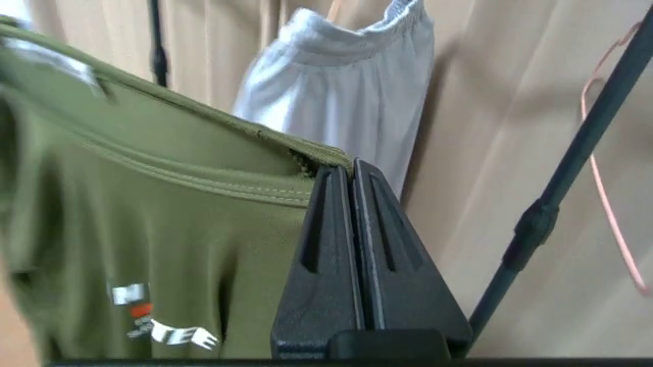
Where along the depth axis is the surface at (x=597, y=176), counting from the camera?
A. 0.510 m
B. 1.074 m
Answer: A
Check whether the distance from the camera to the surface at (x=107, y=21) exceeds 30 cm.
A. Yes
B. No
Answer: A
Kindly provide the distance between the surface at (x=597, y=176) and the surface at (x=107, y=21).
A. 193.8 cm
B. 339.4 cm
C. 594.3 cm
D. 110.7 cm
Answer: D
